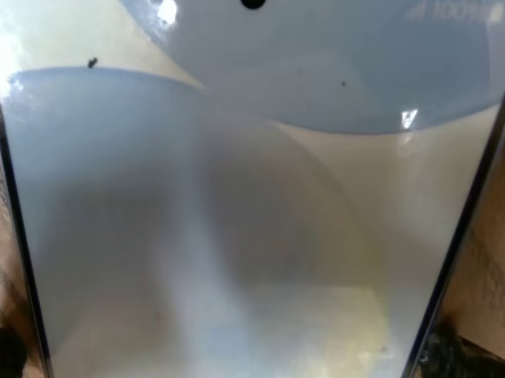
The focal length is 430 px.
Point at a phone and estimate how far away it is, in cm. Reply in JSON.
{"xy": [251, 109], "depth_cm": 6.8}
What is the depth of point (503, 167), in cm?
7.4
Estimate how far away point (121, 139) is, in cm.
7.1
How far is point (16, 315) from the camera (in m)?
0.09
